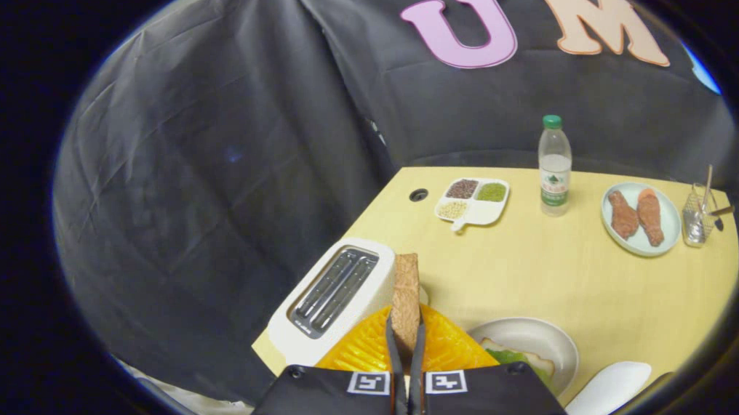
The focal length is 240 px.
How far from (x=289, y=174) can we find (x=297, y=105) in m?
0.274

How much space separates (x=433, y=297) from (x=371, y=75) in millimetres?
759

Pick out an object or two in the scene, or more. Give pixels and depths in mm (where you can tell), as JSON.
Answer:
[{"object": "toaster", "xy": [333, 293], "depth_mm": 292}, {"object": "greens", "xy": [511, 357]}, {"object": "upright bread slice", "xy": [406, 293], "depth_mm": 122}, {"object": "bowl", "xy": [551, 341], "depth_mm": 204}, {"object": "table", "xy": [577, 286], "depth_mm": 255}]

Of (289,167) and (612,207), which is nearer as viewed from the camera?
(612,207)

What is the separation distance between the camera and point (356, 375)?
6.3 cm

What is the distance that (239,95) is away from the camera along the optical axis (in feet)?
2.013

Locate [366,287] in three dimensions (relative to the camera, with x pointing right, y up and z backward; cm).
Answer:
(-0.5, -10.5, -26.1)

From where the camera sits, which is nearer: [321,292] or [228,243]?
[321,292]

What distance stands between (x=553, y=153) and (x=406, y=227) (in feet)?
1.253

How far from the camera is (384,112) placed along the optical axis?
76.6cm

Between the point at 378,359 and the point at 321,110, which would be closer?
the point at 378,359

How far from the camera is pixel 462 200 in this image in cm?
53.0

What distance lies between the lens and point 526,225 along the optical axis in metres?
0.403

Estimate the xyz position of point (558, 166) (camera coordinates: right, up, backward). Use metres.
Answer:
(0.320, 0.086, -0.309)

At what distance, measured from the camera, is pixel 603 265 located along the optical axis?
24.5cm

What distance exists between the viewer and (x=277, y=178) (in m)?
0.765

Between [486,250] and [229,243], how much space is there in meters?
0.740

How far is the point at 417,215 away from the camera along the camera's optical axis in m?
0.591
